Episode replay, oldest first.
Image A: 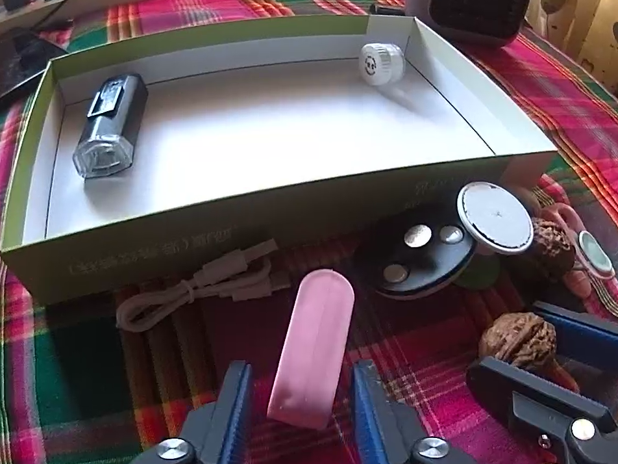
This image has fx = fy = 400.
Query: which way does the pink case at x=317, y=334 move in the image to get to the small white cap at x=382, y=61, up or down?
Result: Up
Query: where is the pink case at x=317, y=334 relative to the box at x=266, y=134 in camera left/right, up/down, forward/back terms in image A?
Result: 2.2 centimeters to the right, 8.6 centimeters down, 7.9 centimeters back
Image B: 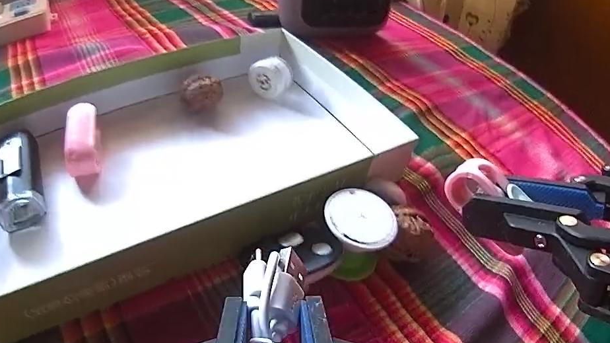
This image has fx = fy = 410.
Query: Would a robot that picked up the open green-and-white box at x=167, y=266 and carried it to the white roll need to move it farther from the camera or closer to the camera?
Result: Farther
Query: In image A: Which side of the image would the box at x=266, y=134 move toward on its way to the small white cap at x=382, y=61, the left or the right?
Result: Right
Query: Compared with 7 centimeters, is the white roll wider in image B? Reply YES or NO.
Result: NO
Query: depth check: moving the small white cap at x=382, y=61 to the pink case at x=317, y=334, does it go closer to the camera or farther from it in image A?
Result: Closer
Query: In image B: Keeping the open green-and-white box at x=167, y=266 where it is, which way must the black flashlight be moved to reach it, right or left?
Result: Right
